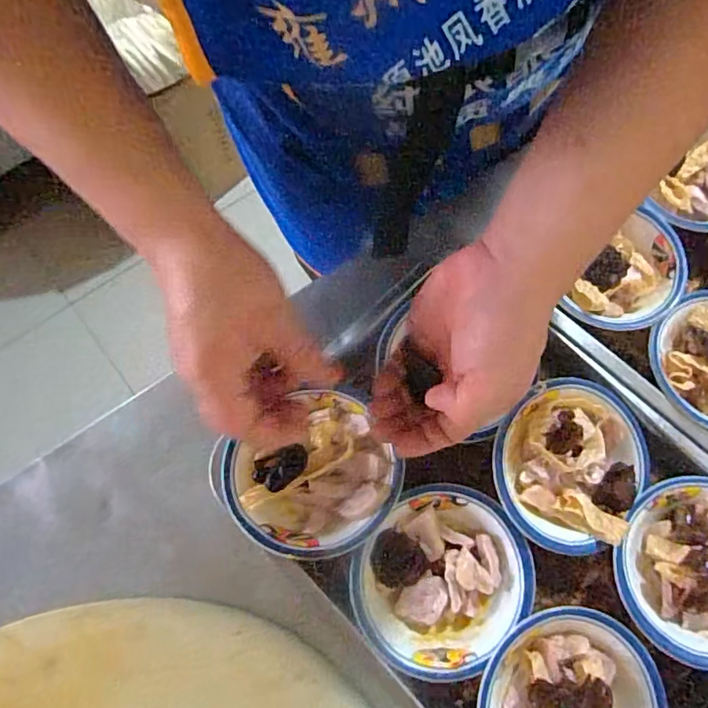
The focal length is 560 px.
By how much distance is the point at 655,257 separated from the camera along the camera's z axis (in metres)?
0.463

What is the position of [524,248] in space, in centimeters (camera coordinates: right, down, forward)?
(9.6, -5.8, 30.1)

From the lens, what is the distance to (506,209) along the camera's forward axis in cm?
31.2

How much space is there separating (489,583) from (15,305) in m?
1.432

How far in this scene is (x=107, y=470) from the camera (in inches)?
19.18

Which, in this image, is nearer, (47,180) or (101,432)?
(101,432)

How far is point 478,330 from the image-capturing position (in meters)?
0.314

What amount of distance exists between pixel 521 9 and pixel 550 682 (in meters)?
0.395

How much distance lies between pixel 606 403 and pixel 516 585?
6.05 inches

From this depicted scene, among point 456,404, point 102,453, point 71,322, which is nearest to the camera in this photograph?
point 456,404

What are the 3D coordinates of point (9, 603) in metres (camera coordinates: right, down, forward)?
(-0.255, 0.189, 0.452)

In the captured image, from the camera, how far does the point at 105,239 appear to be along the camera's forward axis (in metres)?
1.559

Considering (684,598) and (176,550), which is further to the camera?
(176,550)

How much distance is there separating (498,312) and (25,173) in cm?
154.0

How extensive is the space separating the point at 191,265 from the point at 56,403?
1314mm

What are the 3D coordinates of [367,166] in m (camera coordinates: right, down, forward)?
(0.015, -0.165, 0.498)

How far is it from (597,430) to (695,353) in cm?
11.4

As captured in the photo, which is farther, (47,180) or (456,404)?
(47,180)

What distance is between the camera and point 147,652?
382 mm

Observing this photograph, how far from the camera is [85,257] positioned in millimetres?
1541

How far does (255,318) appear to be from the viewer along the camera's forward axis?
33.4cm

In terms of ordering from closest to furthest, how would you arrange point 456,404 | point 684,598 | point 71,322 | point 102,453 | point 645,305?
point 456,404
point 684,598
point 645,305
point 102,453
point 71,322

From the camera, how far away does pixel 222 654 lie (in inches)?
14.88
